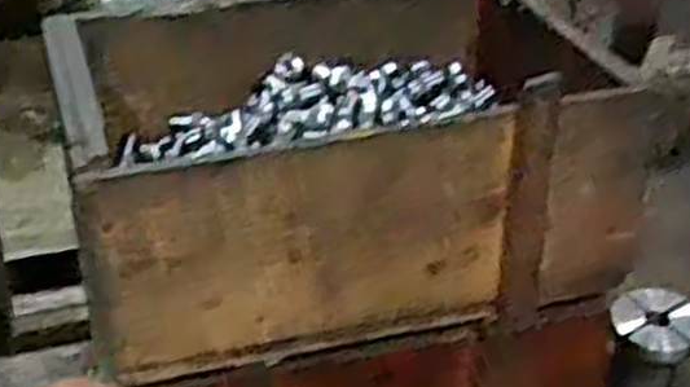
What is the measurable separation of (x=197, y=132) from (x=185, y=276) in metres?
0.183

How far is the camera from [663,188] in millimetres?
2478

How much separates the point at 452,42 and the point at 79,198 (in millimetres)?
376

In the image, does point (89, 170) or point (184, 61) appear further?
point (184, 61)

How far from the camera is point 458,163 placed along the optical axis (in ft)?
2.001

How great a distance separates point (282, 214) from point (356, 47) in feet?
0.923

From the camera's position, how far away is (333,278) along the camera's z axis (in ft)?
2.037

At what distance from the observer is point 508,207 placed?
0.644 metres

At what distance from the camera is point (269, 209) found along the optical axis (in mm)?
592

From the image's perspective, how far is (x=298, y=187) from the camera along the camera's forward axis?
1.939 feet

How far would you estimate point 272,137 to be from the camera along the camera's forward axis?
0.720 m

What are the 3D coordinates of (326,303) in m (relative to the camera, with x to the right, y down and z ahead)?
(-0.011, 0.068, 0.629)

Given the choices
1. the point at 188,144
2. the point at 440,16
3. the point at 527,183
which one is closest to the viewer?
the point at 527,183

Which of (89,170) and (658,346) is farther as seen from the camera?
(658,346)

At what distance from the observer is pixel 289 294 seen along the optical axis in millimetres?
616

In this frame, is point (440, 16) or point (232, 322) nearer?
point (232, 322)

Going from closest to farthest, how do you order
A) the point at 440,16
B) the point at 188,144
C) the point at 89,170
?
the point at 89,170
the point at 188,144
the point at 440,16

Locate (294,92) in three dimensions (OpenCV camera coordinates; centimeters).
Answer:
(-3.6, -7.1, 73.3)

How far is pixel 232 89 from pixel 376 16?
129 millimetres

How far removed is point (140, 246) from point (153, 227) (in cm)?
1.3

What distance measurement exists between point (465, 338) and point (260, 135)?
7.93 inches

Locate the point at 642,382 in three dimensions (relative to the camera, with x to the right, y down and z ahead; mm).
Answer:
(242, 154, 833)

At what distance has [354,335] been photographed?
2.144 ft
